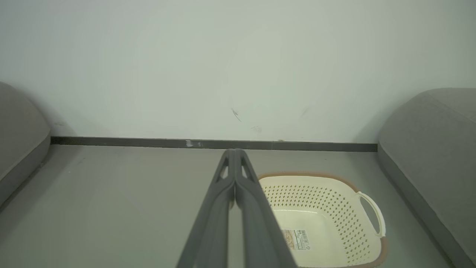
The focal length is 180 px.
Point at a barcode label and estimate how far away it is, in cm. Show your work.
Location: (296, 239)
Opposite edges: (296, 229), (296, 249)
Apparent size = 249 - 229 = 20 px
Actual size ~ 5.0 cm
Distance = focal length * actual size / apparent size = 180 * 5.0 / 20 = 45.0 cm
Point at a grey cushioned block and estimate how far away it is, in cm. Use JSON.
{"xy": [427, 140], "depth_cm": 47.4}
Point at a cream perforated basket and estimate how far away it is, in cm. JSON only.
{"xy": [333, 237], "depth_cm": 48.2}
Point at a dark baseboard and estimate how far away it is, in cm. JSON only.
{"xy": [71, 140], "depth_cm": 74.5}
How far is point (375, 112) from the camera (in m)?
0.646
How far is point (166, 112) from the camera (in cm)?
67.6
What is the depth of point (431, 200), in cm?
45.4
